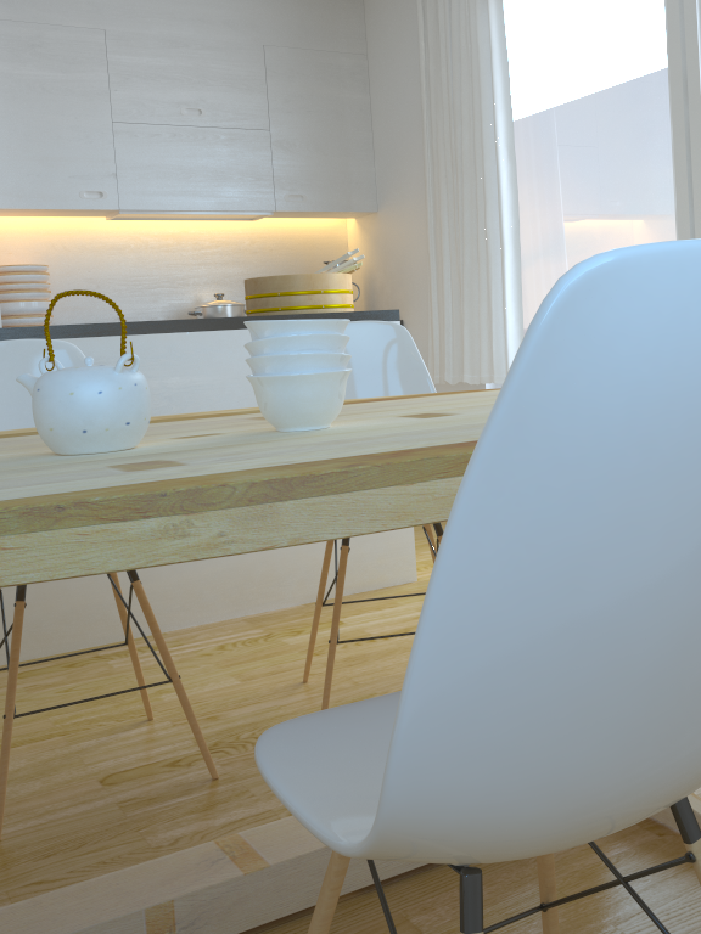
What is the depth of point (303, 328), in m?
1.511
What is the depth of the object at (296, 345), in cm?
155.7
